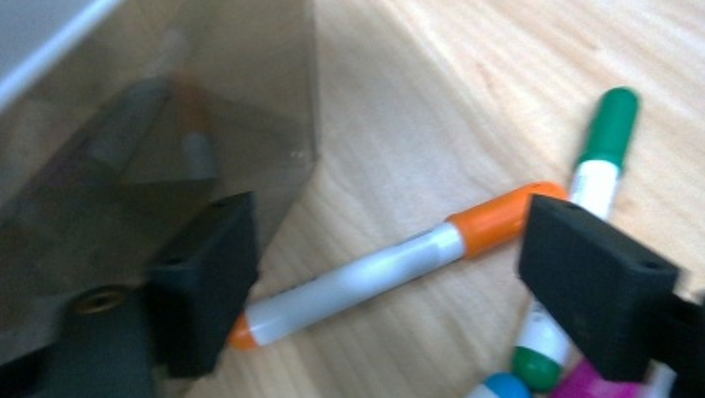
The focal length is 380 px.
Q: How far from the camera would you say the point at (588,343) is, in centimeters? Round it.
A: Approximately 7 centimeters.
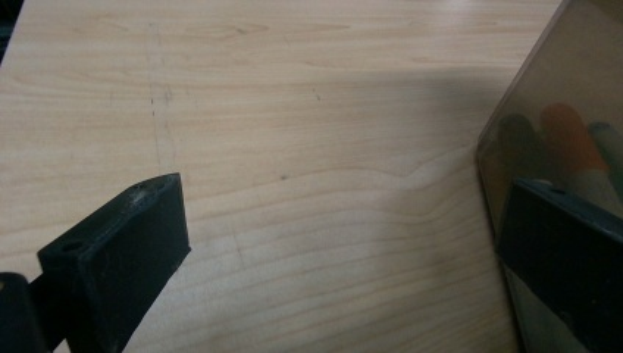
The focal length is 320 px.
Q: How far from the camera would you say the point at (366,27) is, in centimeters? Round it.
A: Approximately 28 centimeters.
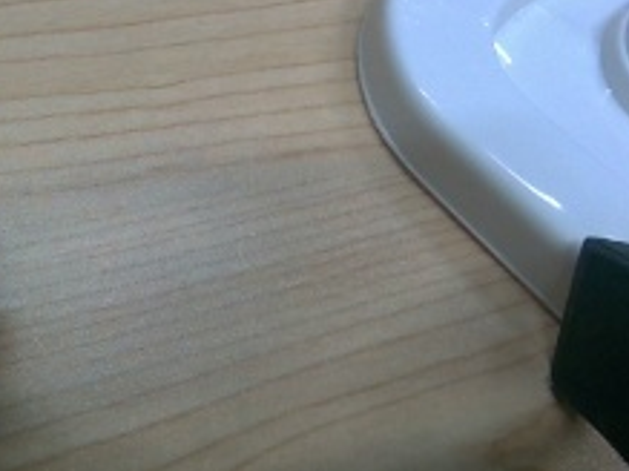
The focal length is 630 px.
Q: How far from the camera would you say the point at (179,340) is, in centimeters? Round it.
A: Approximately 10 centimeters.
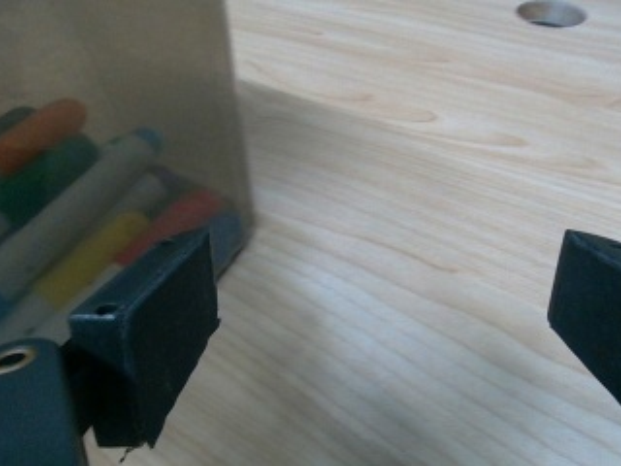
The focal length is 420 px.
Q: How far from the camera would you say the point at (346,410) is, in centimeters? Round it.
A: Approximately 14 centimeters.
